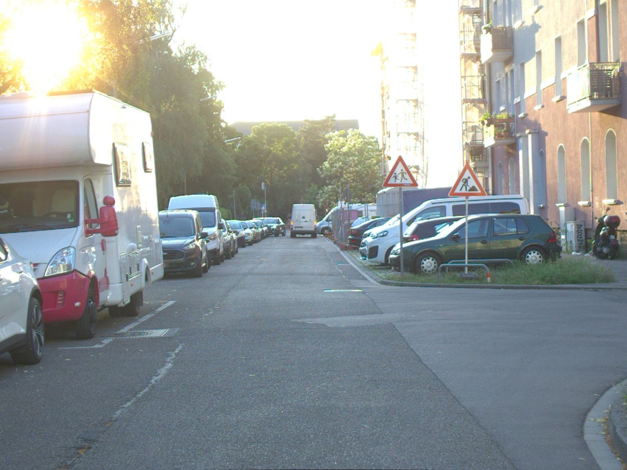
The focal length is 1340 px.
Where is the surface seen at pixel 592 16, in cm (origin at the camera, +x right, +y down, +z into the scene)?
(851, -662, 4090)

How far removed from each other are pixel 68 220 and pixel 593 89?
2176 centimetres

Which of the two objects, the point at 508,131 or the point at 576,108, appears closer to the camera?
the point at 576,108

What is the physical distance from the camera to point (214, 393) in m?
11.9

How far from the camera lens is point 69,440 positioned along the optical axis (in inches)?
373

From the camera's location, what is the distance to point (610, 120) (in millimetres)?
38150

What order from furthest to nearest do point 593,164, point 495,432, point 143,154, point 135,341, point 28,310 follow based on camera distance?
point 593,164 > point 143,154 > point 135,341 > point 28,310 > point 495,432

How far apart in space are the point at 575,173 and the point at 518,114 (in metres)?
11.6

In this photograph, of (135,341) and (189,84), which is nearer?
(135,341)

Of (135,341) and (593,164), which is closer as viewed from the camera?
(135,341)

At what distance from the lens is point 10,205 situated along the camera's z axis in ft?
55.8

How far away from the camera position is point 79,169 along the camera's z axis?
1673 cm

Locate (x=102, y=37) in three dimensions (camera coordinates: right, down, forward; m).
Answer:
(-4.67, -4.35, 29.67)

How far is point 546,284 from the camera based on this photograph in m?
27.0

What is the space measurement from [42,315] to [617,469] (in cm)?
732

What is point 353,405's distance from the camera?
1089cm

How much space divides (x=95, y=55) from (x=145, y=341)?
16.2 metres

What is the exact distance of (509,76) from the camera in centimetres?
5818

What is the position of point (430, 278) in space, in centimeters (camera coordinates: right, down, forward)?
(263, 98, 3018)

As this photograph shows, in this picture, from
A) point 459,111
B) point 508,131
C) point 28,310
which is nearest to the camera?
point 28,310

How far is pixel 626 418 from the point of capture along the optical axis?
9.51 m

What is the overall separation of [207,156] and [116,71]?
4685 cm

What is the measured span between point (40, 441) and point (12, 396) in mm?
2590
